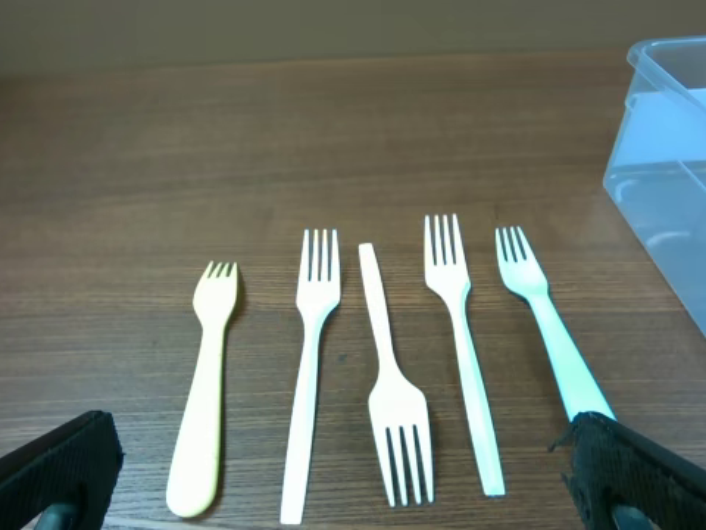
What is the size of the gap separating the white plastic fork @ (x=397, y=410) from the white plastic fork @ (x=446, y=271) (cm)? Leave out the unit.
1.9
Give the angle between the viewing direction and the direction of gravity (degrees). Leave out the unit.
45
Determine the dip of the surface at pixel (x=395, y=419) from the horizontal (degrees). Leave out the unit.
15
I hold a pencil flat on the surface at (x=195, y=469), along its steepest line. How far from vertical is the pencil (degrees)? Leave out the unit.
89
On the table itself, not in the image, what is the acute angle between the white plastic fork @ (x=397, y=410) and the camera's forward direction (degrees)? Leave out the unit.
4
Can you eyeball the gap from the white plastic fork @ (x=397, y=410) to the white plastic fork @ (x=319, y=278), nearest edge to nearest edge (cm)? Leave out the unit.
1.3
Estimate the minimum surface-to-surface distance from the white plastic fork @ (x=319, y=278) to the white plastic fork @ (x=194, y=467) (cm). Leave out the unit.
3.0
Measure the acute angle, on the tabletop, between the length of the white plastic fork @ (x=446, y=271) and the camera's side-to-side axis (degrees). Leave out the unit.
88
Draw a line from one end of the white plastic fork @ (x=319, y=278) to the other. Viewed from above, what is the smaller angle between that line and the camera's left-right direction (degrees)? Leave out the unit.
89
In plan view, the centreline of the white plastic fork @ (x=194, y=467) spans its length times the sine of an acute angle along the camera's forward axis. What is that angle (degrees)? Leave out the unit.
85
